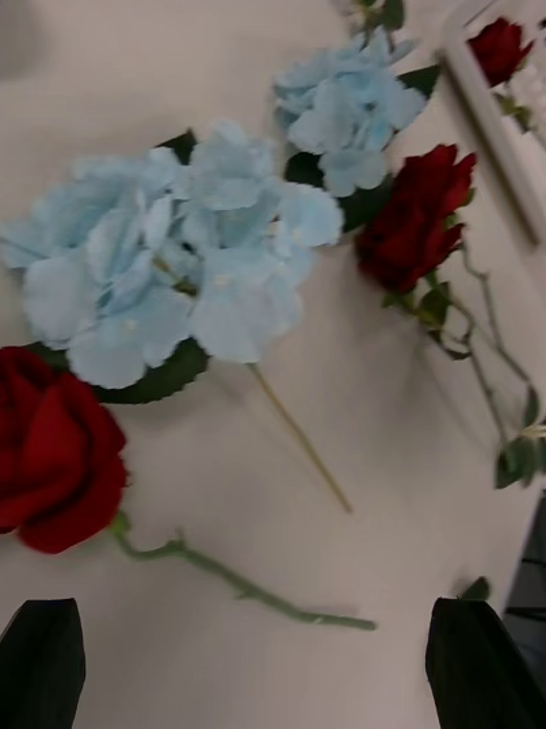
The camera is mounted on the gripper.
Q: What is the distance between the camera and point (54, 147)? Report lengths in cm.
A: 28.9 cm from the camera.
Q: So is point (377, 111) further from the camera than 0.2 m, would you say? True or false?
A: True
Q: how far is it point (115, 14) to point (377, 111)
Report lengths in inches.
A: Roughly 7.6 in in a straight line.
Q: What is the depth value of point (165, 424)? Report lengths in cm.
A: It's 30.3 cm away.
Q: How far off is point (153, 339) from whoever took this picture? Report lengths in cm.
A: Roughly 23.0 cm.
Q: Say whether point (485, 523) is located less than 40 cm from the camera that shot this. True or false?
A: False
